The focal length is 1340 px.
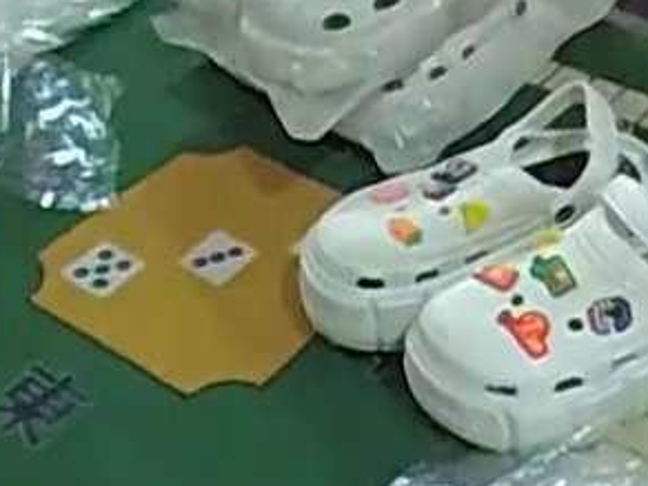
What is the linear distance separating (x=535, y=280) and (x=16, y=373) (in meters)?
0.331

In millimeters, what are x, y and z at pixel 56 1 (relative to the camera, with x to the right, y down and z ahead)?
(-221, -201, 1125)

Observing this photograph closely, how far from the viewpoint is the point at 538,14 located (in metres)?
1.039

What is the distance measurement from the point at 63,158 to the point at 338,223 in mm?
247

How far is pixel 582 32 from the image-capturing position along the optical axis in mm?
1076

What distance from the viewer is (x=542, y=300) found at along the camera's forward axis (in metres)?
0.774

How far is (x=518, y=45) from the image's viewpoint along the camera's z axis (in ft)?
3.394

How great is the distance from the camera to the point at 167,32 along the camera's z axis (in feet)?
3.424

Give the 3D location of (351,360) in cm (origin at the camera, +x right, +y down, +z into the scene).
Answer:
(1.8, 7.4, 85.1)

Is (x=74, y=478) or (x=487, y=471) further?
(x=74, y=478)

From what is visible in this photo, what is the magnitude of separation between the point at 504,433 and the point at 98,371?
26.8 cm

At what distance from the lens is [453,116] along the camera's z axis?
1007 millimetres

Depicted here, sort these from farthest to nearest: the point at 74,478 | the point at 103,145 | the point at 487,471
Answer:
1. the point at 103,145
2. the point at 74,478
3. the point at 487,471

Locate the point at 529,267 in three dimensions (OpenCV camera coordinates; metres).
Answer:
(0.122, 0.015, 0.791)

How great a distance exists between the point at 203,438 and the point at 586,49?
441 mm

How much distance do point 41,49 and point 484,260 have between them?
439mm

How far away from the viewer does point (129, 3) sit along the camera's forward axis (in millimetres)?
1161

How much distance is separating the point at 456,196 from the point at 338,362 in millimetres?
130

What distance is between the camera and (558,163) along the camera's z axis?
899 millimetres

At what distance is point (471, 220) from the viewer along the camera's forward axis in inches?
32.58

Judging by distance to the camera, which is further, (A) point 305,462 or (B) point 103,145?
(B) point 103,145

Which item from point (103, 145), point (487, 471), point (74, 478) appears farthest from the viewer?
point (103, 145)

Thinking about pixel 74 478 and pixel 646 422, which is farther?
pixel 74 478
